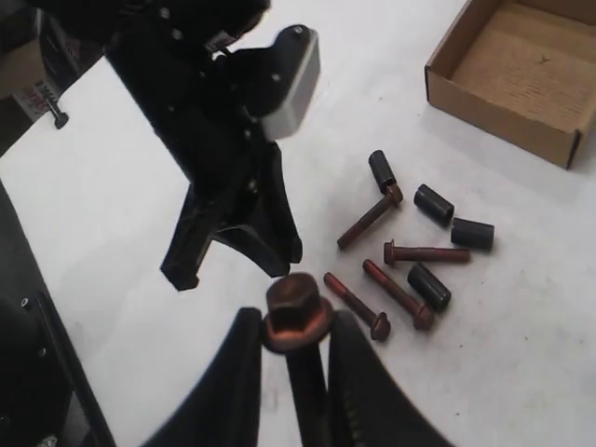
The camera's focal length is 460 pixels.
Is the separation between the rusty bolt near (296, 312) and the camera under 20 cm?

yes

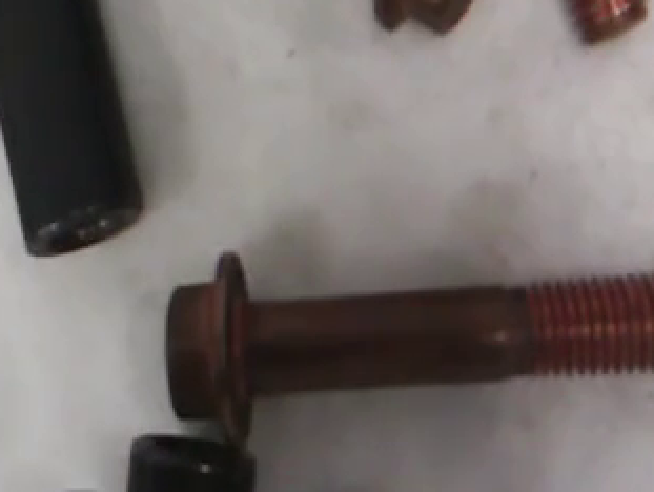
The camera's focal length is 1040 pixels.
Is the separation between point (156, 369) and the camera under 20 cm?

yes

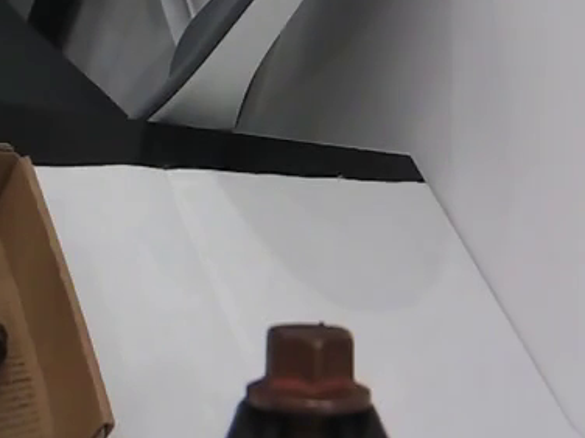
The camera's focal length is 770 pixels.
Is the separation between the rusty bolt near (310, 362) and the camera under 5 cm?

no

